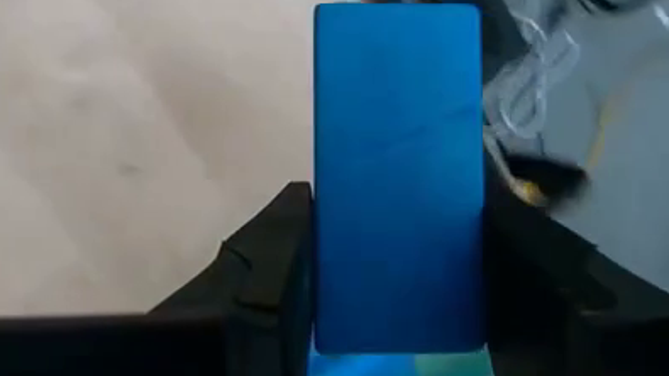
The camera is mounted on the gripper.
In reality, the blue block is 3 cm wide.
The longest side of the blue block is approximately 6 cm.
